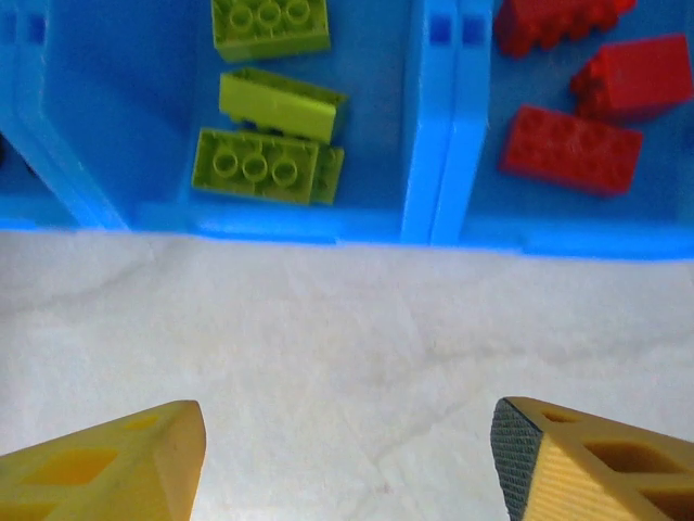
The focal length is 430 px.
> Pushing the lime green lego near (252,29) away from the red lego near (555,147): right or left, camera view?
left
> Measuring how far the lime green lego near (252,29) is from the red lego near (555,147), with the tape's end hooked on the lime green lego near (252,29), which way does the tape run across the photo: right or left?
right
